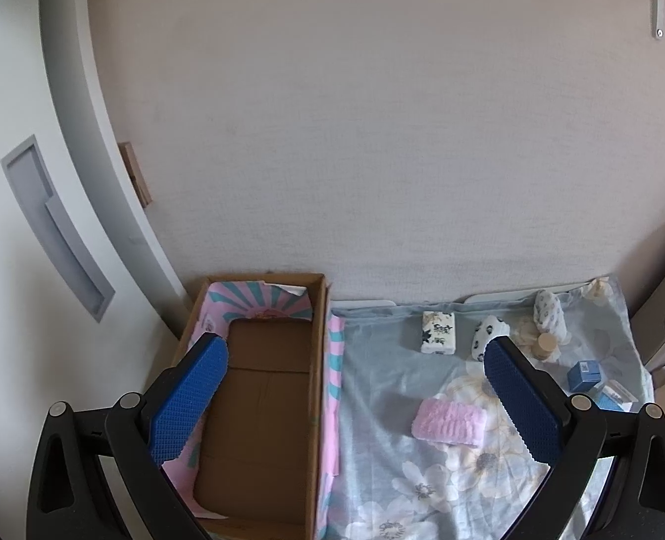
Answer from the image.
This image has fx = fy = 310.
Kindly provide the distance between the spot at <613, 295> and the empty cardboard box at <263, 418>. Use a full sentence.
The estimated distance from the empty cardboard box at <263, 418> to the spot at <613, 295> is 599mm.
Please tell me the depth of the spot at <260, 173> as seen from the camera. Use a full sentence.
From the lens, the spot at <260, 173> is about 296mm away.
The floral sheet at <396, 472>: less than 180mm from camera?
no
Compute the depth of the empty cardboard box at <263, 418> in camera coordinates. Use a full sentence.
Relative to the camera, the empty cardboard box at <263, 418> sits at a depth of 359mm.
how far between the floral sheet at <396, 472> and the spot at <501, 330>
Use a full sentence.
In the real scene, the floral sheet at <396, 472> and the spot at <501, 330> are separated by 249mm, point to point.
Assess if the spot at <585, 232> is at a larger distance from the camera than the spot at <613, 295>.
no
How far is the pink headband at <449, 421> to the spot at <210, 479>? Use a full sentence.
The distance from the pink headband at <449, 421> to the spot at <210, 479> is 312mm.
